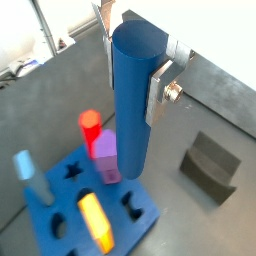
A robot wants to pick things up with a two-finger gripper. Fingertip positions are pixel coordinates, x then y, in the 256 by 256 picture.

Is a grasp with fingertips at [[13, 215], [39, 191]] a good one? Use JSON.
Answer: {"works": false, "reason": "slips"}

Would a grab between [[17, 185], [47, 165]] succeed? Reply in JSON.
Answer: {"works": true}

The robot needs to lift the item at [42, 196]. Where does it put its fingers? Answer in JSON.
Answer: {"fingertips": [[21, 183], [43, 166]]}

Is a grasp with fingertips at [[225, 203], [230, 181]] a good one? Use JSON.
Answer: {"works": false, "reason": "off_balance"}

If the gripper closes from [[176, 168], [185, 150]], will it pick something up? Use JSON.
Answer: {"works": false, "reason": "off_balance"}

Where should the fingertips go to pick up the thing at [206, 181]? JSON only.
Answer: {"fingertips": [[190, 182], [206, 168]]}

